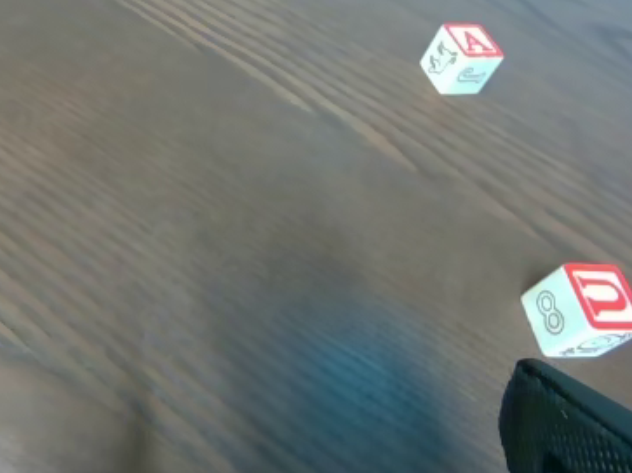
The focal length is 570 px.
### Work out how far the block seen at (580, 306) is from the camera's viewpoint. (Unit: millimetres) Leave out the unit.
230

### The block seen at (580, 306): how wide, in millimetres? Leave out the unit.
43

